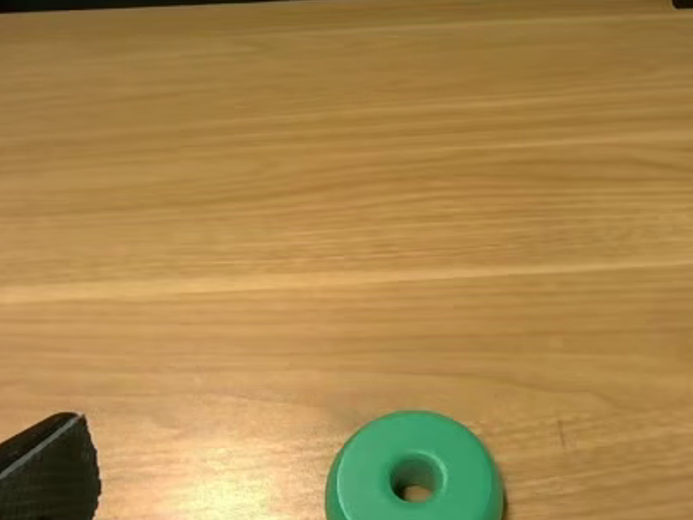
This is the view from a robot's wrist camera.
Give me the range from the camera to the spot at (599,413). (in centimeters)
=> Approximately 25.1 centimetres.
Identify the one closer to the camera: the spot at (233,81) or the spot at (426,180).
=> The spot at (426,180).
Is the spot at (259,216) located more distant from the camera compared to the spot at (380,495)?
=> Yep.
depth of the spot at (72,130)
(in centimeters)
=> Approximately 43.6 centimetres.
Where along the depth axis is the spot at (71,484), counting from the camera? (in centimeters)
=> Approximately 8.0 centimetres.
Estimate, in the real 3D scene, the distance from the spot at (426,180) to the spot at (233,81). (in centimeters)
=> Approximately 18.1 centimetres.
